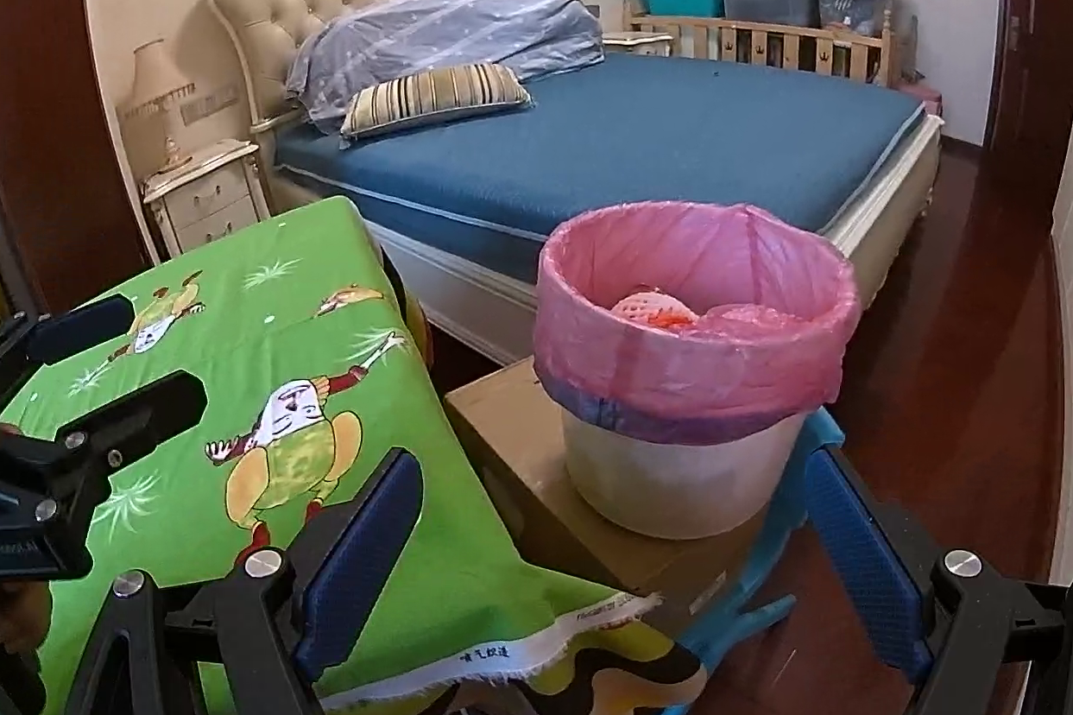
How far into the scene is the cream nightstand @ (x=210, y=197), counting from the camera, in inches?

54.9

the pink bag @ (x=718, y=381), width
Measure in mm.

212

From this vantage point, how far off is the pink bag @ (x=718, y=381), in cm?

28.9

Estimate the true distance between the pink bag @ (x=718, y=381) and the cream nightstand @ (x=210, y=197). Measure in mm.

1862

